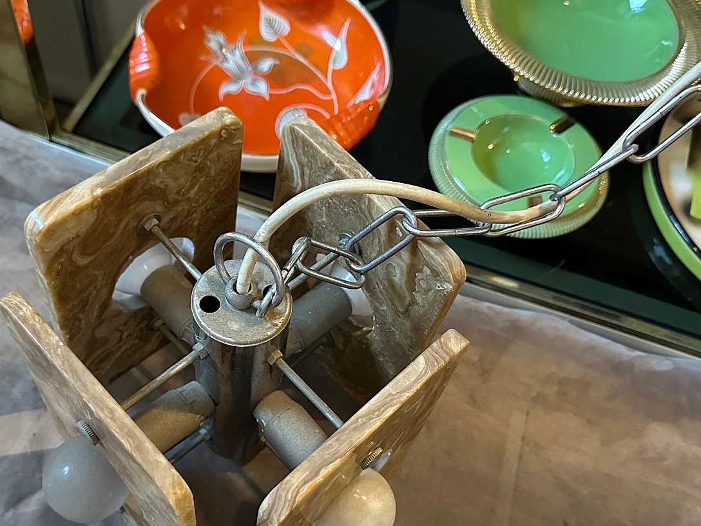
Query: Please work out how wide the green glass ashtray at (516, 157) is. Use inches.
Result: 5.1 in
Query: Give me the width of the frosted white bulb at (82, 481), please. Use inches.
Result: 1.8 in
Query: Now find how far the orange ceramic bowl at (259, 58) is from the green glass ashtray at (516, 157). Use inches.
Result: 8.5 in
